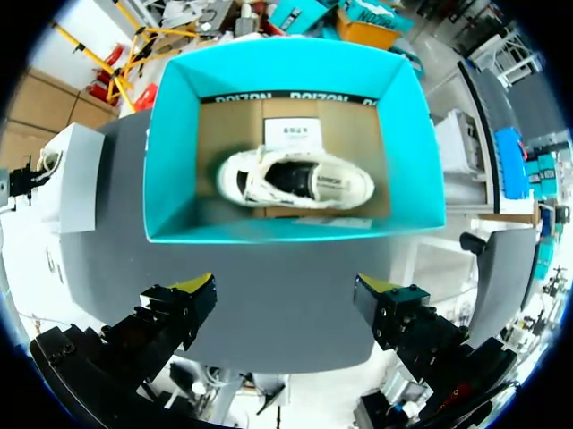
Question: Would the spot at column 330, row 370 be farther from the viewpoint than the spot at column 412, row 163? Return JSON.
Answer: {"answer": true}

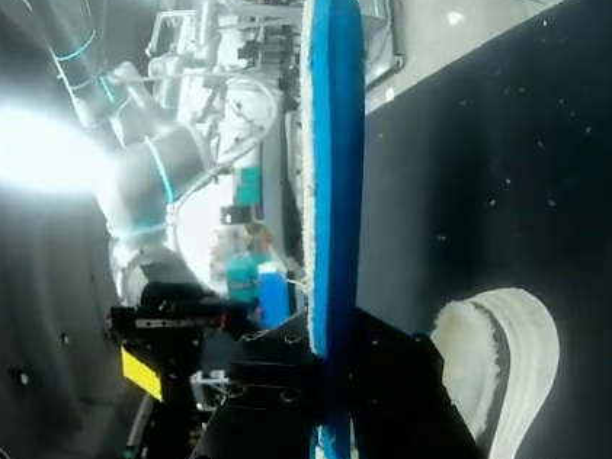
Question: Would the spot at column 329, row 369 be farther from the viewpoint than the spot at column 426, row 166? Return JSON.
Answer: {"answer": false}

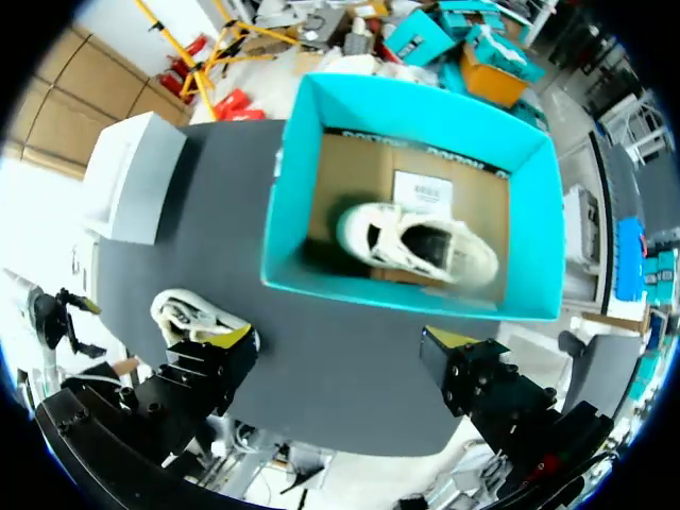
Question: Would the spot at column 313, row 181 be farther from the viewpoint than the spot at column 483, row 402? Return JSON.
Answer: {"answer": true}

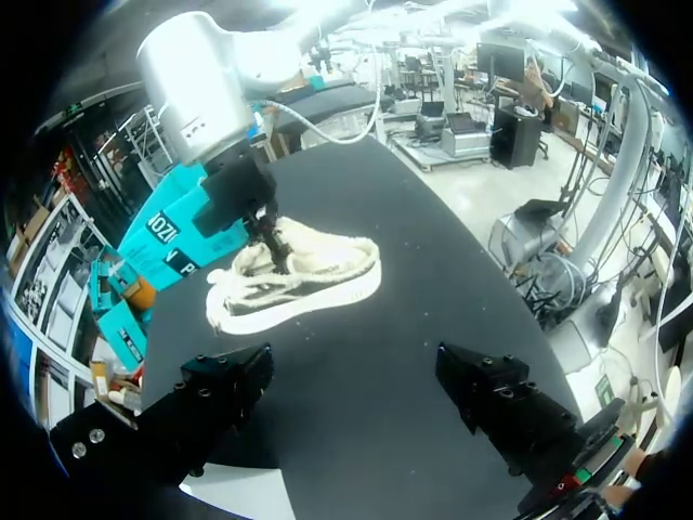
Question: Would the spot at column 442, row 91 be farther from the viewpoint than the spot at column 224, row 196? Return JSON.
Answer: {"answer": true}

